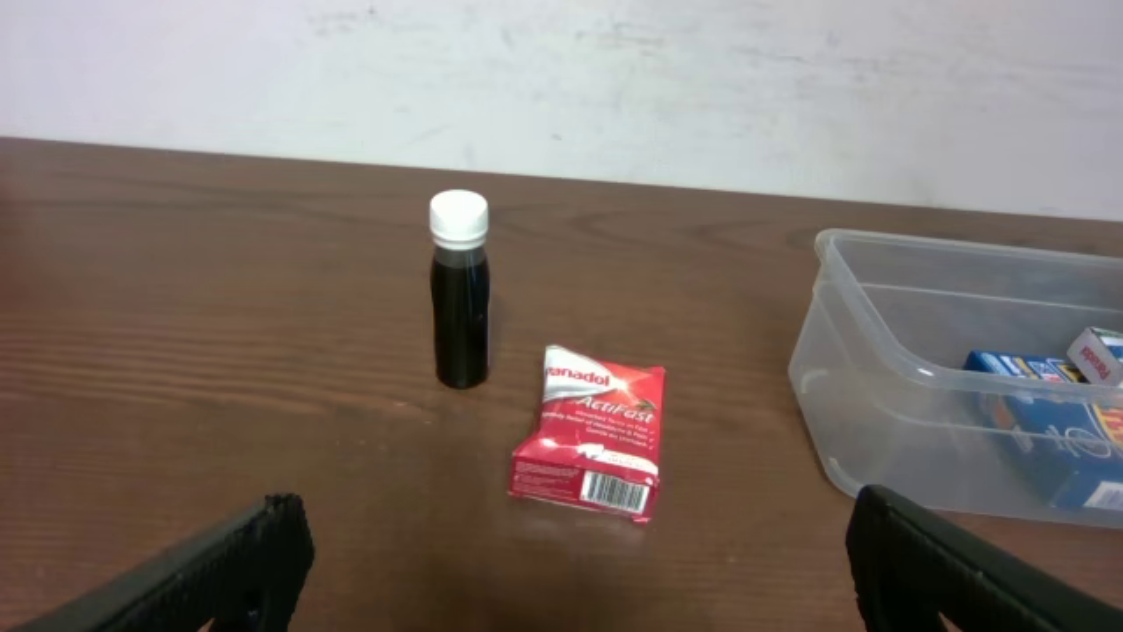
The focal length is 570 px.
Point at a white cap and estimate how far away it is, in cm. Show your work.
Pixel: (458, 208)
Edge pixels: (458, 190), (458, 250)
Size in the image = 250 - 190 = 60 px
Actual size ≈ 3.1 cm
Distance = focal length · actual size / size in the image = 570 · 3.1 / 60 = 29.4 cm
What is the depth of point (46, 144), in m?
0.526
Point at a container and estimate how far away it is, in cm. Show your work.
Pixel: (922, 299)
Edge pixels: (949, 507), (976, 245)
Size in the image = √((976 - 949)² + (507 - 245)²) = 263 px
Actual size ≈ 14.7 cm
Distance = focal length · actual size / size in the image = 570 · 14.7 / 263 = 31.9 cm
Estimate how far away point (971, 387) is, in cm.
23.6
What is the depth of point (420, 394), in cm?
33.1
